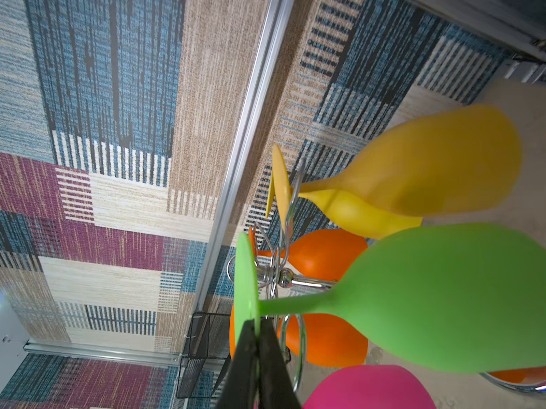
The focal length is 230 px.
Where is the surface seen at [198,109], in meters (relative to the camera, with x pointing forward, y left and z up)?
(0.410, 0.137, 0.163)

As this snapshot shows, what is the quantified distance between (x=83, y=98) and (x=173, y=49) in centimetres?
17.8

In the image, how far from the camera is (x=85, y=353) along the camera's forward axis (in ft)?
2.712

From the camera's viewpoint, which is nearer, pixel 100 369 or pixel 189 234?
pixel 189 234

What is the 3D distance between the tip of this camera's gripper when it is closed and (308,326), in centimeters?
23.7

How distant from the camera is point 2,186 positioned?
431 millimetres

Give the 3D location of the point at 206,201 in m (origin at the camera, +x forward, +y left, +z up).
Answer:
(0.526, 0.157, 0.007)

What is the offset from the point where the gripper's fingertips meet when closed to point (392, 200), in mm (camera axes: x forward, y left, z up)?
(104, -104, 53)

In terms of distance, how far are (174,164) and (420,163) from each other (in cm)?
42.4

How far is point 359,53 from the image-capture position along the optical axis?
1.299ft

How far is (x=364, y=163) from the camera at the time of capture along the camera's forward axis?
205 mm

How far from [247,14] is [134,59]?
7.53 inches

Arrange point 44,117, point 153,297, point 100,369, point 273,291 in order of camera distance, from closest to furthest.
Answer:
point 273,291
point 44,117
point 153,297
point 100,369

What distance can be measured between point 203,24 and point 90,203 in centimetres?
41.6

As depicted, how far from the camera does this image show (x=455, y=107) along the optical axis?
452 mm

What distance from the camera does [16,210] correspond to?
1.519ft

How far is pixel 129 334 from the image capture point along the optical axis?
0.808m

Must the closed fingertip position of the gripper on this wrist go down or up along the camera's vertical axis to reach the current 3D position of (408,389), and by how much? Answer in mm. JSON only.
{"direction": "down", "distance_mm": 107}

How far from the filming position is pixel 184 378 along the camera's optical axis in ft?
2.536

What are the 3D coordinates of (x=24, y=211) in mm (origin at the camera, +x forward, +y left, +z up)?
(467, 548, -14)

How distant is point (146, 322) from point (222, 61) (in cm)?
80.7

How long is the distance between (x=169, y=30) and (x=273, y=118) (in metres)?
0.212

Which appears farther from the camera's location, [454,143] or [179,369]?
[179,369]

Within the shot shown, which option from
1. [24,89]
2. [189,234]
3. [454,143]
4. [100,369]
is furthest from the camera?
[100,369]

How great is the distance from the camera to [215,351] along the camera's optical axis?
907 millimetres

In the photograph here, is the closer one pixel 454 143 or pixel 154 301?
pixel 454 143

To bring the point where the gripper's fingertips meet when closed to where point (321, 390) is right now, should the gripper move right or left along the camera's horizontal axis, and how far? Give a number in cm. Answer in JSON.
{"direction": "right", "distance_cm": 5.1}
